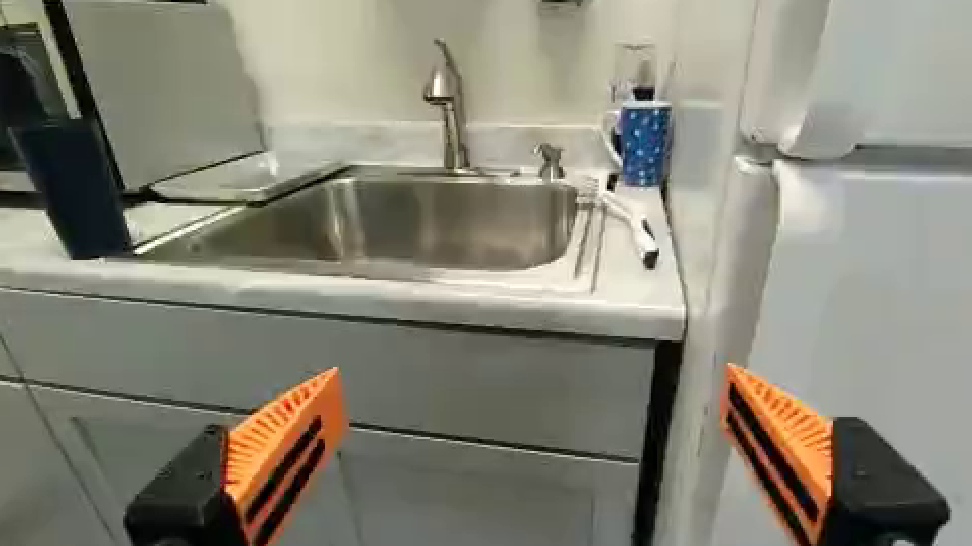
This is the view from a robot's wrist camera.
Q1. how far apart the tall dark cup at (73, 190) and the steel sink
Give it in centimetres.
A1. roughly 52cm

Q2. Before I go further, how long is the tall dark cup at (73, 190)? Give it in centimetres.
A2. roughly 18cm

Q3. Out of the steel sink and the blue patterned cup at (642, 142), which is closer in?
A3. the blue patterned cup

